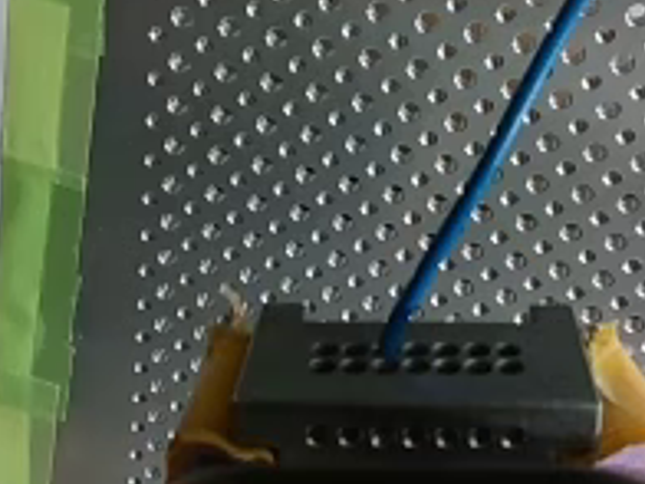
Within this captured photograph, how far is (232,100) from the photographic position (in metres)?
0.429

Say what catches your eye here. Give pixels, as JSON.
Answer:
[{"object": "blue cable", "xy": [528, 93]}, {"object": "connector", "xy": [416, 403]}]

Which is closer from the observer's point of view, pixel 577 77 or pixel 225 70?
pixel 577 77

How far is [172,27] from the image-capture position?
41.7 centimetres

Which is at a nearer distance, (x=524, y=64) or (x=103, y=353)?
(x=524, y=64)

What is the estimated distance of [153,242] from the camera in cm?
47.4

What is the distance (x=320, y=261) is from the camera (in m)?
0.462

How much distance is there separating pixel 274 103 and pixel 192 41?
4.2cm

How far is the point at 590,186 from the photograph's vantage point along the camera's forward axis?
41.6cm

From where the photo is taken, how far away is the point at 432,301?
18.16 inches

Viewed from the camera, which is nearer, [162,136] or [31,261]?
[162,136]

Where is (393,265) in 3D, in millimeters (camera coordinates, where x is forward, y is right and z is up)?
(455, 33, -11)

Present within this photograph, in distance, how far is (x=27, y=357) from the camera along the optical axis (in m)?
0.526

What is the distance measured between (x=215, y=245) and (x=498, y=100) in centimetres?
15.1

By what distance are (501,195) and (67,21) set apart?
199mm

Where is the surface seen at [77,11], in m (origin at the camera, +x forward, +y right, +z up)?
(0.422, -0.102, 0.096)

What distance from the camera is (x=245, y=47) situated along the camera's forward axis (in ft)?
1.362
